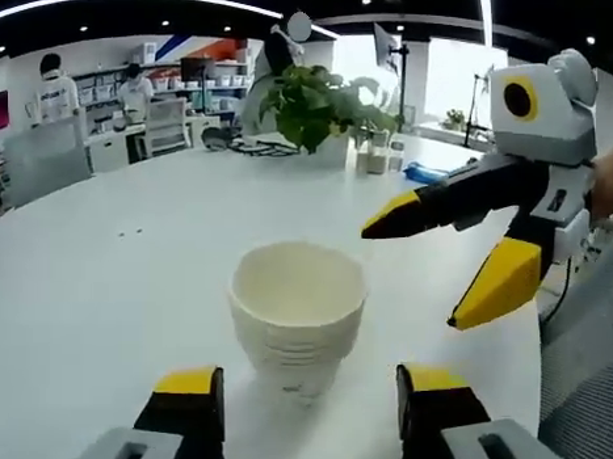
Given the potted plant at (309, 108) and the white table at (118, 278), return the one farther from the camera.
The potted plant
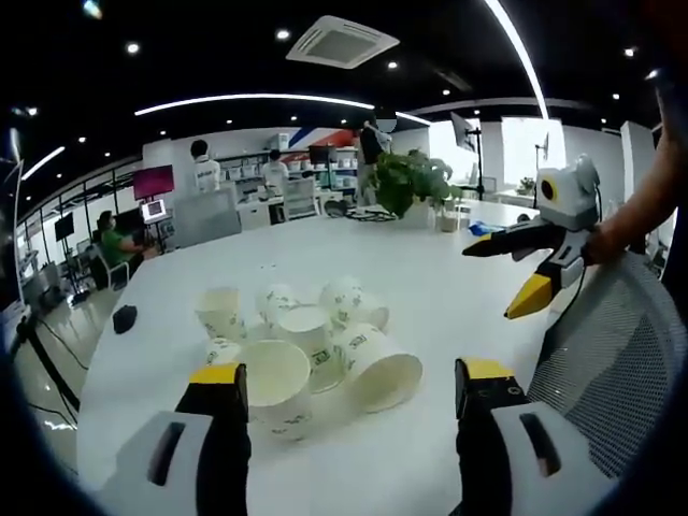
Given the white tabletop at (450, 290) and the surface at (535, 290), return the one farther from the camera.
The white tabletop at (450, 290)
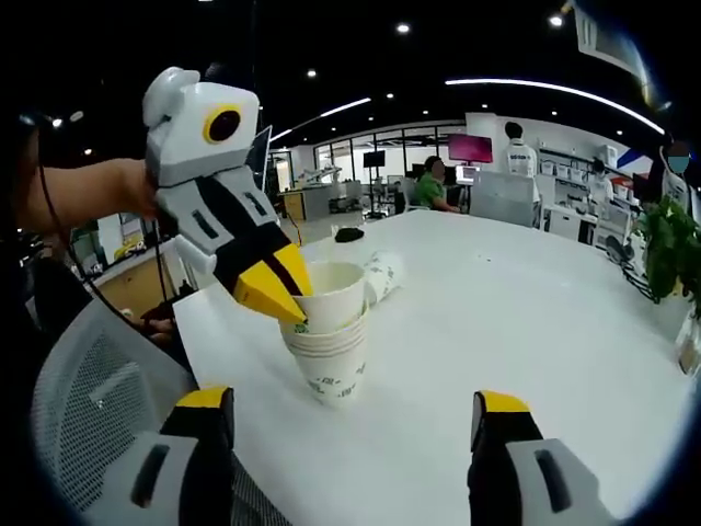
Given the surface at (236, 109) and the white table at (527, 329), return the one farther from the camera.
The white table at (527, 329)
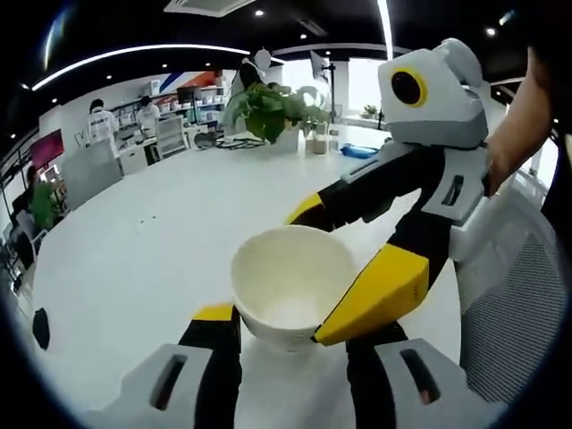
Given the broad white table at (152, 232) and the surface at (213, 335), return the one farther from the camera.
The broad white table at (152, 232)
